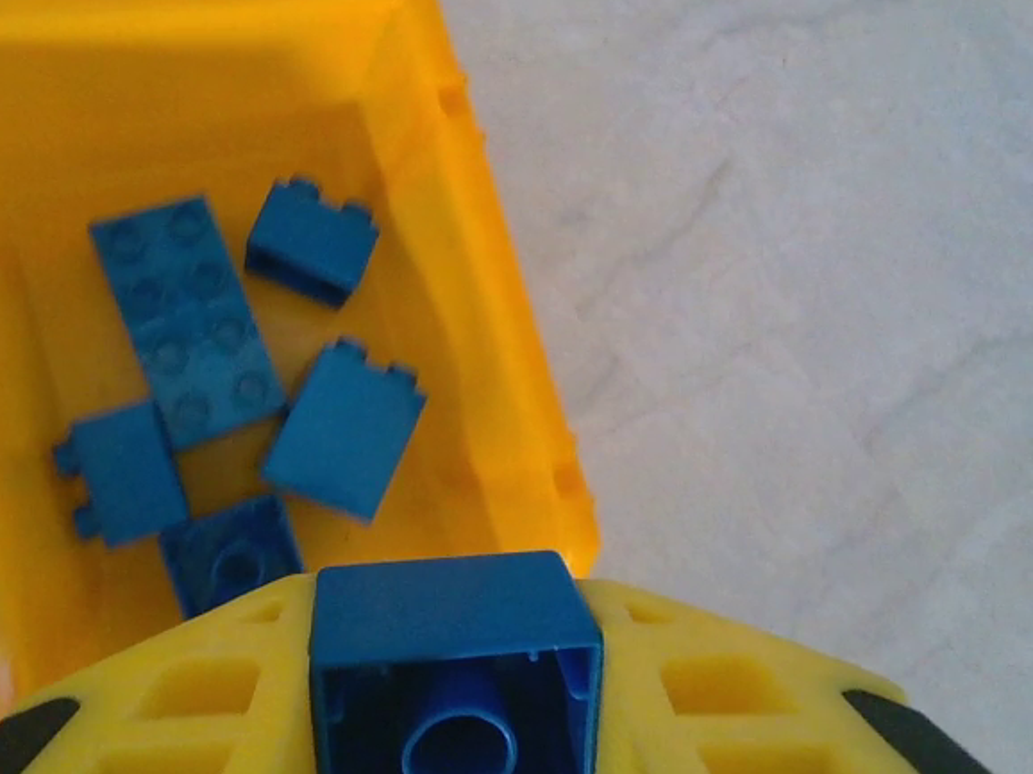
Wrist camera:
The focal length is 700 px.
Distance to the camera of the blue lego at 458,665, compared with the glossy blue studded brick at 117,449: closer.
In this photo, the way the smooth orange-yellow bin at 54,109 must go, left or right, to reach the blue lego at 458,665 is right.
In image terms, the vertical direction the smooth orange-yellow bin at 54,109 must move to reach the glossy blue studded brick at 117,449 is down.
Which way the blue lego at 458,665 moves to reach the glossy blue studded brick at 117,449, left or right in the image: left.
the depth move for the smooth orange-yellow bin at 54,109 to reach the blue lego at 458,665, relative to the camera, is closer
